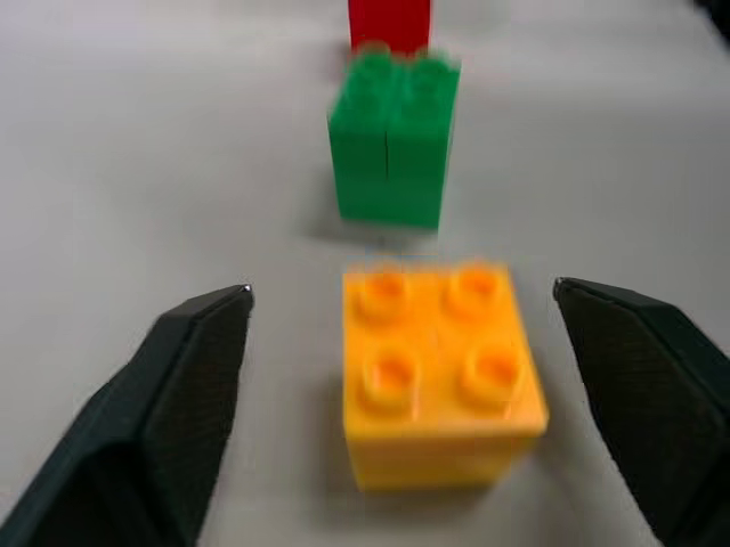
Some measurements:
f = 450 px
**does the camera sit more than 110 mm from the point at (435, 345)
(Y/N)**
N.

**which is deeper the point at (643, 300) or the point at (446, 98)
Use a full sentence.**
Seen from the camera, of the point at (643, 300) and the point at (446, 98) the further one is the point at (446, 98).

**Depth to the point at (326, 241), please. Use a full sentence.**
From the viewpoint of this photo, the point at (326, 241) is 135 mm away.

